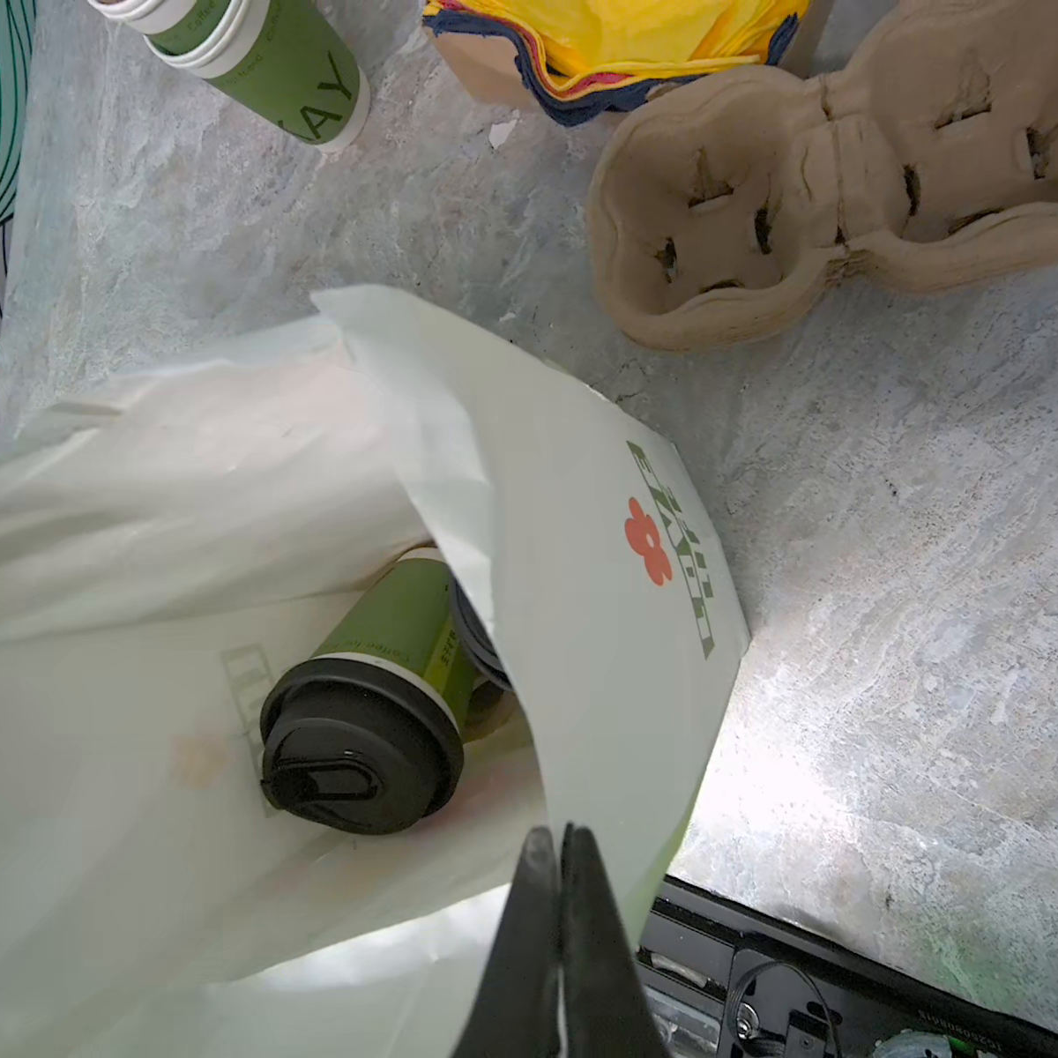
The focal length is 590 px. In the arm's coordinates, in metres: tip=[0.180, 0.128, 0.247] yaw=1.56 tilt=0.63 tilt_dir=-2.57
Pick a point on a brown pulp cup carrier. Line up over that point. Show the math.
Brown pulp cup carrier: pixel (953, 163)
Where the gripper would land: (552, 862)
Error right in the image ~ 0.106 m
Error up in the image ~ 0.213 m
Image right, in the arm's axes = (cos(yaw), sin(yaw)) = (cos(1.56), sin(1.56)) = (0.011, 1.000)
Image up, in the arm's axes = (-sin(yaw), cos(yaw)) = (-1.000, 0.011)
Move = error right * image right + error up * image up = 0.106 * (0.011, 1.000) + 0.213 * (-1.000, 0.011) = (-0.212, 0.108) m
Target = tip + move = (0.180, 0.128) + (-0.212, 0.108) = (-0.032, 0.236) m
Distance to move = sqrt((-0.212)**2 + 0.108**2) = 0.238 m
Lined up to begin with (within 0.02 m)? 0.238 >= 0.02, so no
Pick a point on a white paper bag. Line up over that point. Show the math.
White paper bag: pixel (60, 868)
Where the gripper would land: (552, 862)
Error right in the image ~ -0.188 m
Error up in the image ~ -0.051 m
Image right, in the arm's axes = (cos(yaw), sin(yaw)) = (cos(1.56), sin(1.56)) = (0.011, 1.000)
Image up, in the arm's axes = (-sin(yaw), cos(yaw)) = (-1.000, 0.011)
Move = error right * image right + error up * image up = -0.188 * (0.011, 1.000) + (-0.051) * (-1.000, 0.011) = (0.049, -0.189) m
Target = tip + move = (0.180, 0.128) + (0.049, -0.189) = (0.229, -0.061) m
Distance to move = sqrt(0.049**2 + (-0.189)**2) = 0.195 m
Lined up to begin with (within 0.02 m)? 0.195 >= 0.02, so no
